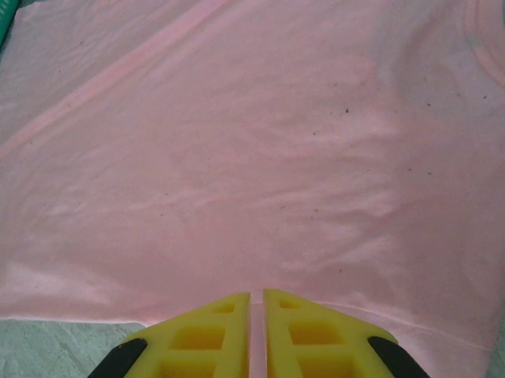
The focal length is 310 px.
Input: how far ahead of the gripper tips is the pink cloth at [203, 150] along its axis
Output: The pink cloth at [203, 150]: 185 millimetres.
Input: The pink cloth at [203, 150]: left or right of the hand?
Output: Should be left.
